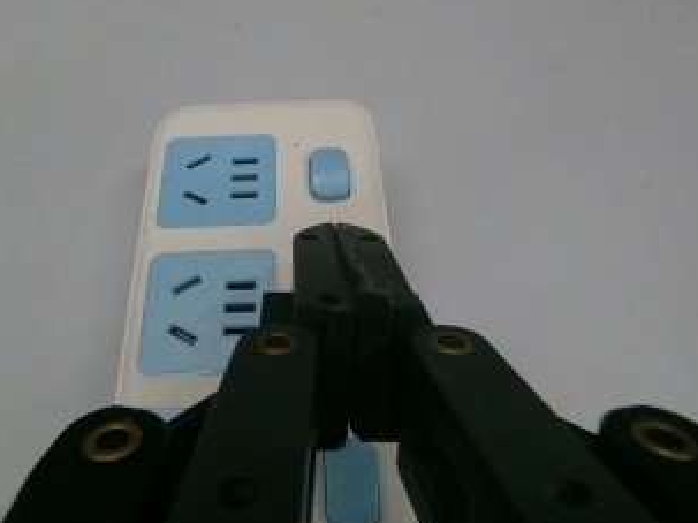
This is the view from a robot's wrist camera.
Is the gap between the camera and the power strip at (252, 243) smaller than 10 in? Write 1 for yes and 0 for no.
1
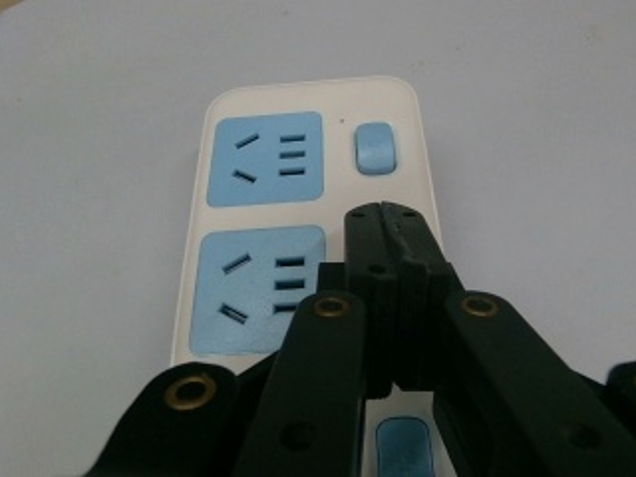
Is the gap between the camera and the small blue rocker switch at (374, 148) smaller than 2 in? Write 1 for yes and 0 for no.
0
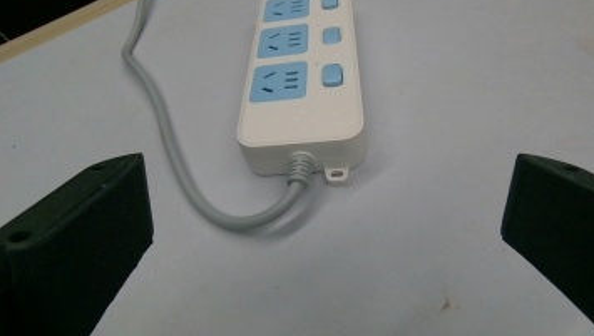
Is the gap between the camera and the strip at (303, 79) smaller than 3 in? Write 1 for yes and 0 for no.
0
